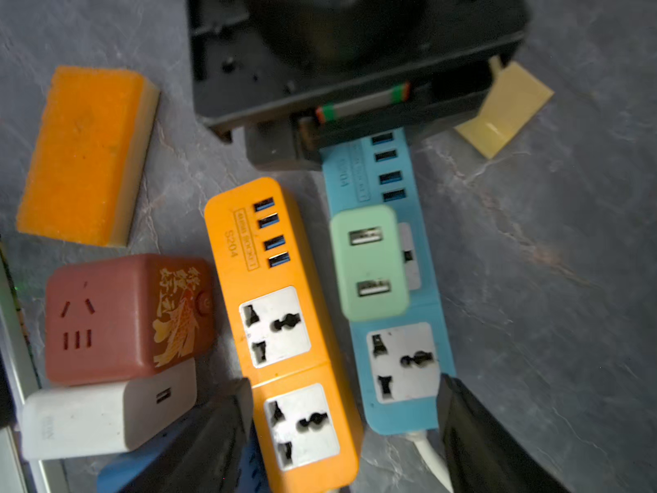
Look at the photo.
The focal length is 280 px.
Operator: Depth comparison between pixel (147,292) and pixel (132,99): which is farther? Answer in JSON.
Robot: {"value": "pixel (132,99)"}
Operator: Give me the direct distance from pixel (198,220) to pixel (132,99). Measure in meters. Answer in JSON.
Robot: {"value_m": 0.088}
Operator: Less than 0.06 meters from the camera: is that where pixel (280,78) is? Answer in JSON.
Robot: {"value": false}
Operator: Where along the depth axis is pixel (36,185), counting from the camera? Measure in meters. Answer in JSON.
Robot: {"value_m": 0.196}
